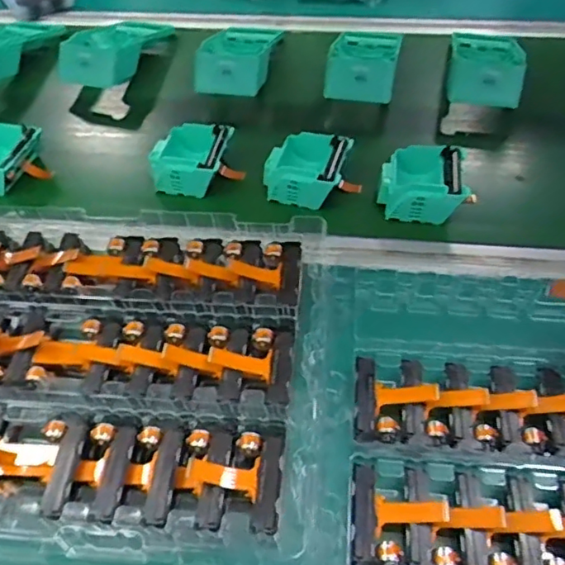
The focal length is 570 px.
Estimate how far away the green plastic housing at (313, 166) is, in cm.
57.9
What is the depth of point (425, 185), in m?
0.542
